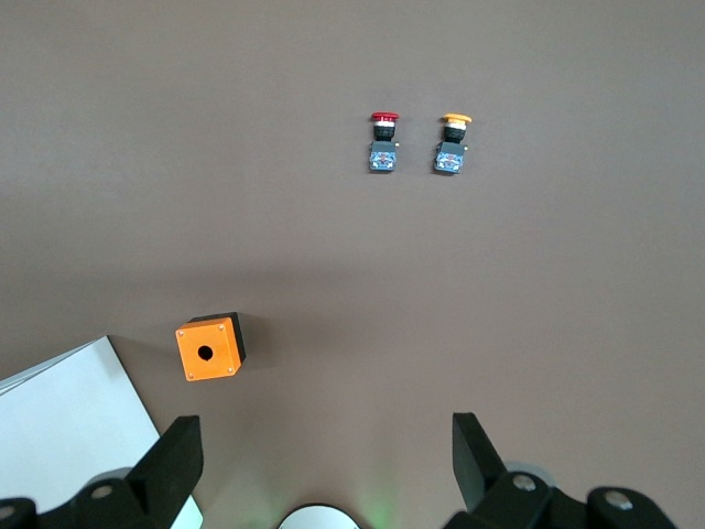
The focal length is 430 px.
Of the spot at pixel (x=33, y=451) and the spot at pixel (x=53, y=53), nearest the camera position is the spot at pixel (x=33, y=451).
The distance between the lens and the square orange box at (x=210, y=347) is 598 mm.
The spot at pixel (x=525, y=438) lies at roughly 690 mm from the camera.
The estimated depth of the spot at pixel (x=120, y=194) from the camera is 627 mm.
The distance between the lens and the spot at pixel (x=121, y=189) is 626 mm.
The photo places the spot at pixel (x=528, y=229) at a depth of 629 mm.
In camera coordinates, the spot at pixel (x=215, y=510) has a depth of 721 mm.
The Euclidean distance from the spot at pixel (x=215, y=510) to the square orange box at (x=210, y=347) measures 329 mm.
